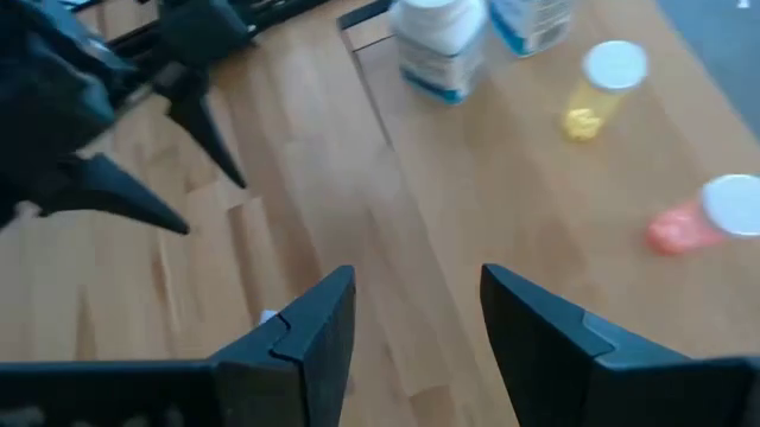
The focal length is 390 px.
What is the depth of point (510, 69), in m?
0.255
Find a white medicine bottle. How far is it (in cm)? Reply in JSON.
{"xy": [436, 25], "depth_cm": 19.6}
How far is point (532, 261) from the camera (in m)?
0.223
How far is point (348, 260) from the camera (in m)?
0.396
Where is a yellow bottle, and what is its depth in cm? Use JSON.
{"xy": [615, 58], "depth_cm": 18.1}
